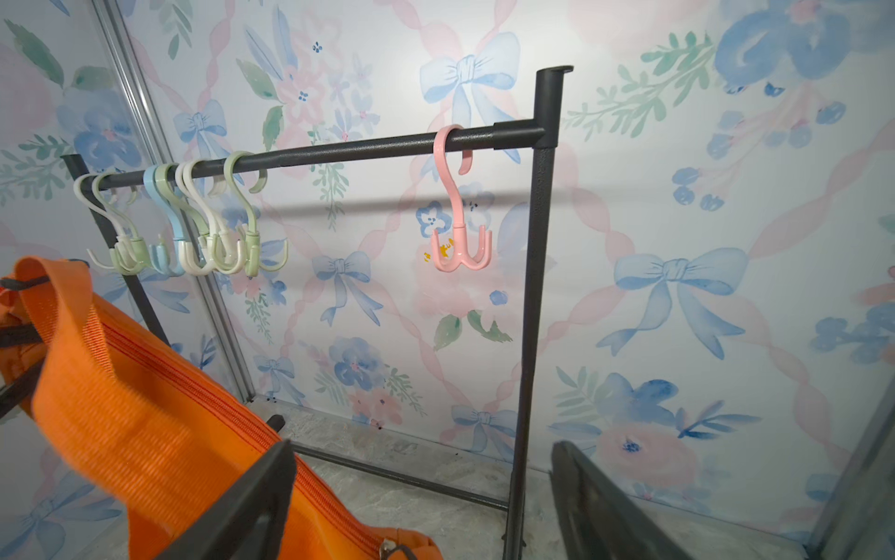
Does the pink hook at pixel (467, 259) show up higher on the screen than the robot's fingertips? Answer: Yes.
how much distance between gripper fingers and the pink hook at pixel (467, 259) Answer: Estimated at 22.4 cm.
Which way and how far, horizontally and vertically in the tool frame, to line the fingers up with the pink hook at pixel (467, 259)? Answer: Move the gripper 3.6 cm to the right and 3.1 cm down.
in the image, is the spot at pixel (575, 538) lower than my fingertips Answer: Yes.
